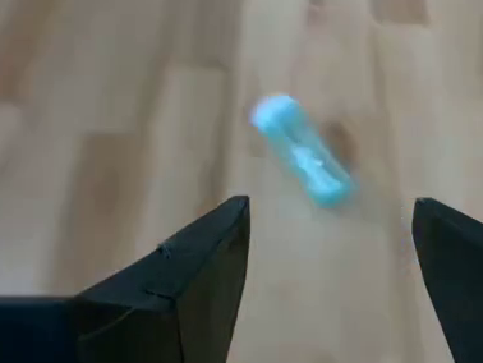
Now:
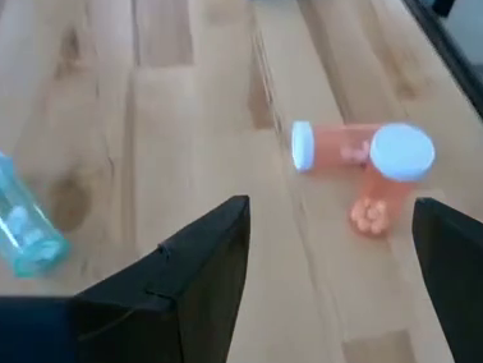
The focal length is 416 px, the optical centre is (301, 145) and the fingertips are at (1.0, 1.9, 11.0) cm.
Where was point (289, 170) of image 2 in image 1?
out of view
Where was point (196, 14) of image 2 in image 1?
out of view
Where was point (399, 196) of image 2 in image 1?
out of view
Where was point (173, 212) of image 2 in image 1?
[428, 172]
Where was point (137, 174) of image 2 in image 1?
[392, 129]
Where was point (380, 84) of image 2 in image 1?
out of view
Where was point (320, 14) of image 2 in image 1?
out of view
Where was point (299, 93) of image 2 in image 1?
out of view
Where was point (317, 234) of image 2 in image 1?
out of view
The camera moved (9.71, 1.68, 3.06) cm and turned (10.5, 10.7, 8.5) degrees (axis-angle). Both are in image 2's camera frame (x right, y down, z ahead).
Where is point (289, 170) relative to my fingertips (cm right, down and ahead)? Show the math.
In image 1: out of view, so can't triangulate
Depth by eye ≈ 23.5 cm
Right of the camera = (x - centre x) × depth / focal length = (289 - 301) × 23.5 / 416 = -0.7 cm
Down from the camera = (y - centre y) × depth / focal length = (170 - 145) × 23.5 / 416 = 1.4 cm
Offset = (right, down, depth) - fingertips = (-0.7, 1.4, 23.5) - (1.0, 1.9, 11.0) = (-1.7, -0.5, 12.5) cm
Between the fingers? no
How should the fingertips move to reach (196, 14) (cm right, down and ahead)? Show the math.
In image 1: out of view, so can't triangulate
Depth by eye ≈ 31.9 cm
Right of the camera ≈ -8.2 cm
Down from the camera ≈ -10.1 cm
Offset = (right, down, depth) - fingertips = (-8.2, -10.1, 31.9) - (1.0, 1.9, 11.0) = (-9.2, -12.0, 20.9) cm
Between the fingers? no
